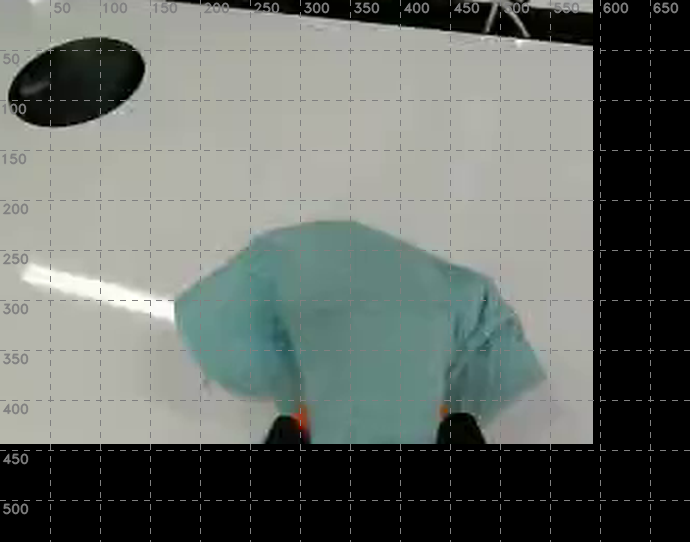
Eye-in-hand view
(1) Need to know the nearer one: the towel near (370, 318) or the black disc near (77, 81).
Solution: The towel.
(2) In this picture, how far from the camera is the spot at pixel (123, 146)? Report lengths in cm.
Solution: Around 32.0 cm.
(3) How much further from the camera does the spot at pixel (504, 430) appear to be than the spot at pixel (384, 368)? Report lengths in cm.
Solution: Around 4.2 cm.
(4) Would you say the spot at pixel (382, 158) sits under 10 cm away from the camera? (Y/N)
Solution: N.
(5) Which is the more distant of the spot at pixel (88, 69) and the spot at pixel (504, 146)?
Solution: The spot at pixel (88, 69).
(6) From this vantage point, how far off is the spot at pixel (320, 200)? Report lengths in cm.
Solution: Around 27.1 cm.
